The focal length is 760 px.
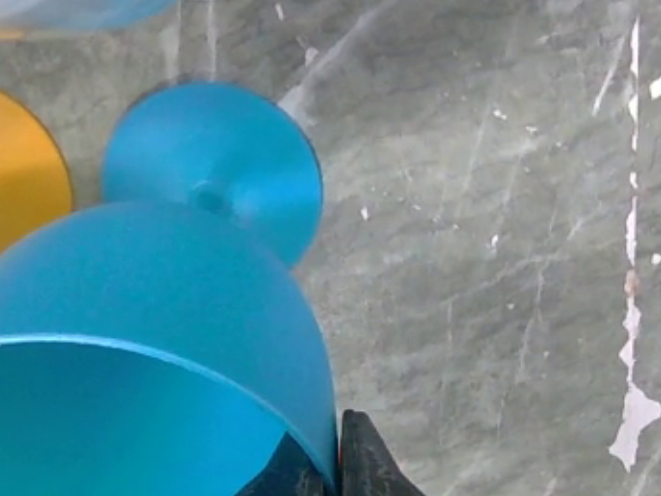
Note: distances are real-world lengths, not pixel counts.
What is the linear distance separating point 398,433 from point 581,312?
84 millimetres

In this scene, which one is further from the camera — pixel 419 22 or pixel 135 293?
pixel 419 22

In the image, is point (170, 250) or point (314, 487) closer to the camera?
point (314, 487)

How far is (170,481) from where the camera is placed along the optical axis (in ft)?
0.556

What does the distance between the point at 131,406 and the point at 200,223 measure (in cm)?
6.5

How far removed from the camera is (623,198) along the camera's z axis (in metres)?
0.260

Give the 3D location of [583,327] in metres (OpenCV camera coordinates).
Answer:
(0.094, 0.030, 0.276)

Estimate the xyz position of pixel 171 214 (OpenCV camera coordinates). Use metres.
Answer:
(-0.029, -0.006, 0.140)

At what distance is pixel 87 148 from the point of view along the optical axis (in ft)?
0.851

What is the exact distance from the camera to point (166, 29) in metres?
0.246

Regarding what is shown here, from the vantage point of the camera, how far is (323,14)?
0.797ft

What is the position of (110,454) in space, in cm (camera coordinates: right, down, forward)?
(-5.1, 4.8, 17.1)

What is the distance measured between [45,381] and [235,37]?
0.127 metres

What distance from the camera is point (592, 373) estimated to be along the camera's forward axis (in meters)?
0.282

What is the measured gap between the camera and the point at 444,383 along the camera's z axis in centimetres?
28.5

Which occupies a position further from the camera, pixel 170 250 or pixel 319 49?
pixel 319 49

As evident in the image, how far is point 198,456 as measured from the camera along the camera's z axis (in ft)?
0.570

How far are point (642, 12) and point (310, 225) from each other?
0.125 meters

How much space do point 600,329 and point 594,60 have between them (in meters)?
0.096

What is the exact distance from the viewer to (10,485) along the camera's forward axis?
15.3cm

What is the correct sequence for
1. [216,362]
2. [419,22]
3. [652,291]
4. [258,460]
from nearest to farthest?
[216,362] → [258,460] → [419,22] → [652,291]

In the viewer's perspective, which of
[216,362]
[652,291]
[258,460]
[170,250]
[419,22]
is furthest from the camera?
[652,291]
